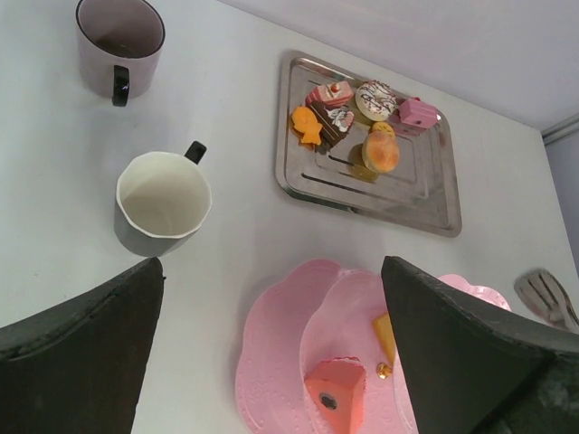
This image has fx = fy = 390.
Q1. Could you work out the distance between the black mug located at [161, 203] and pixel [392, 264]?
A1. 33.9 centimetres

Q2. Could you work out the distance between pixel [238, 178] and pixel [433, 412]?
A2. 43.4 centimetres

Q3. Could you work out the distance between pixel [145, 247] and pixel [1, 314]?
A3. 14.5 centimetres

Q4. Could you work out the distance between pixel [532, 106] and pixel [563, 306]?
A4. 42.0 centimetres

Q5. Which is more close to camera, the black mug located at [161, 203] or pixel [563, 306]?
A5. The black mug located at [161, 203]

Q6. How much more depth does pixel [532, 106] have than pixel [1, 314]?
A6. 49.7 centimetres

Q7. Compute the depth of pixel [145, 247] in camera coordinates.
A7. 36.5 centimetres

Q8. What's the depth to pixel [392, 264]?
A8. 13.9 centimetres

